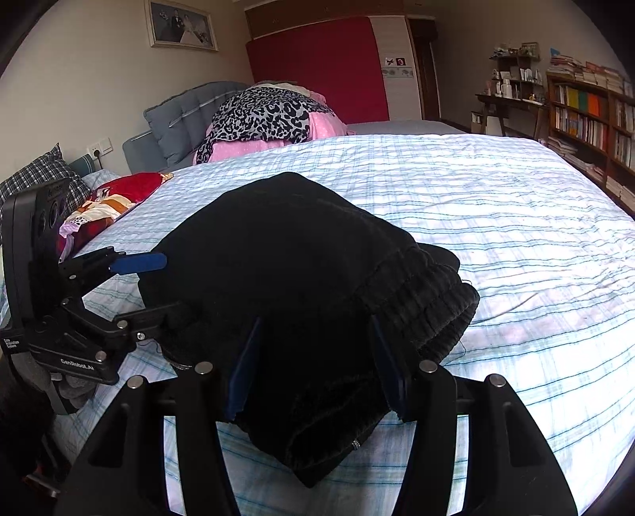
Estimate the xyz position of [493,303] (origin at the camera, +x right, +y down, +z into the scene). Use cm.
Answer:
(14.2, 3.4, 15.4)

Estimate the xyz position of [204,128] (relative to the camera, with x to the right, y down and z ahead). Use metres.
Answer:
(-0.812, -0.976, 1.486)

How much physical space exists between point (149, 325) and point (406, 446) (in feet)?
0.519

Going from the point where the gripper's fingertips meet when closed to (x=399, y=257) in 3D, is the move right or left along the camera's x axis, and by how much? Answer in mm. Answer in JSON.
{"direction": "right", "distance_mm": 47}

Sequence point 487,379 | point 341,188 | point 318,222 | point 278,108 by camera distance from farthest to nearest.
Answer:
point 278,108 → point 341,188 → point 318,222 → point 487,379

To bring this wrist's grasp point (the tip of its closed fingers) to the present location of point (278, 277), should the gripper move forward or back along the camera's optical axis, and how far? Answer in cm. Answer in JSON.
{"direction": "forward", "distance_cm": 2.3}

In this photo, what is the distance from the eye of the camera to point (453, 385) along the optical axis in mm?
61

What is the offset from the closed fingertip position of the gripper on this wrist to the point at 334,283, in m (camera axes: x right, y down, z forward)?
(0.010, -0.024, 0.007)

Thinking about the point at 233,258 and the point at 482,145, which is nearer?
the point at 233,258

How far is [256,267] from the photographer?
163 mm

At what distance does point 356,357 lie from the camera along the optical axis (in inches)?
4.23

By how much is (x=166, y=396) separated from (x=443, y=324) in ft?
0.421

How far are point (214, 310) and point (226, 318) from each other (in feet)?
0.045

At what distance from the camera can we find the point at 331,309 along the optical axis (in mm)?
126

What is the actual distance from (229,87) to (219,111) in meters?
0.826

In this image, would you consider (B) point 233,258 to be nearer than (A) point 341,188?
Yes

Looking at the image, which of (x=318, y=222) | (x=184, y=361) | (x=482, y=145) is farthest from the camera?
(x=482, y=145)

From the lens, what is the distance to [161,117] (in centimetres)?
104.5

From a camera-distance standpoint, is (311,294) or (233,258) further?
(233,258)

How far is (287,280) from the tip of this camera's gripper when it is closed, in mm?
36

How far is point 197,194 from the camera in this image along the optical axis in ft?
1.854

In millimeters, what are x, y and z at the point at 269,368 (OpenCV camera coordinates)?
(-22, 52, 108)

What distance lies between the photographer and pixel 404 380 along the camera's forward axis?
69 millimetres

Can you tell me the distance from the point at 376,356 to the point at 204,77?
8.886 feet

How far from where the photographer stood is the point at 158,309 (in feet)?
0.429

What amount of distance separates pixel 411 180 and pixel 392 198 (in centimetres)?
8.9

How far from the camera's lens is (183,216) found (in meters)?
0.438
